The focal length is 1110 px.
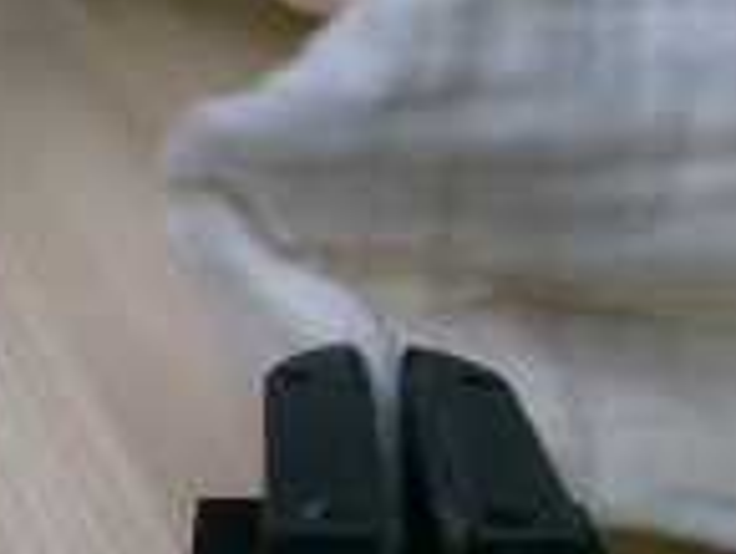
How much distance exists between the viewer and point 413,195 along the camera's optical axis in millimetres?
110

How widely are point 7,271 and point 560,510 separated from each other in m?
0.116

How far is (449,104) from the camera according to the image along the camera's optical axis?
0.339ft

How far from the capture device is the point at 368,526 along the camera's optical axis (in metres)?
0.073

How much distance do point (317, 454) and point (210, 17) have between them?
0.430ft

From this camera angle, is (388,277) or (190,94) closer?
(388,277)

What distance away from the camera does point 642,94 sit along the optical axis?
108mm

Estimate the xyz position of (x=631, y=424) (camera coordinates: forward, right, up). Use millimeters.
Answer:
(120, 28, -16)

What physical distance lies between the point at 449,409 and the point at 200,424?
0.070 metres

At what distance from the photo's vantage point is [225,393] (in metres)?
0.152

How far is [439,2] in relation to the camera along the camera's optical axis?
0.340 feet

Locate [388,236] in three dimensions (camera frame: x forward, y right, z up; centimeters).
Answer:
(11.5, 0.2, 0.4)

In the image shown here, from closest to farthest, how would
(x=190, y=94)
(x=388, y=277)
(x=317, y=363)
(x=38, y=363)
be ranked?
(x=317, y=363), (x=388, y=277), (x=38, y=363), (x=190, y=94)

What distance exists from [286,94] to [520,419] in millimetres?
38

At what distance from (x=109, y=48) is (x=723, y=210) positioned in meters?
0.119

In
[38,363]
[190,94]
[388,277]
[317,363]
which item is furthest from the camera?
[190,94]

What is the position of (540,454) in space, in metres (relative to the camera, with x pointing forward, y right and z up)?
(0.081, 0.012, -0.013)

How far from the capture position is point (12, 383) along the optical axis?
0.154m

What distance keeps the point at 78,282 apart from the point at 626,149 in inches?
3.51

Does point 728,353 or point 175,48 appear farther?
point 175,48

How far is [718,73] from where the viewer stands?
110 mm

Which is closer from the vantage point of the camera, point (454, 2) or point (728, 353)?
point (454, 2)

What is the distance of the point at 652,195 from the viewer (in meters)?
0.110
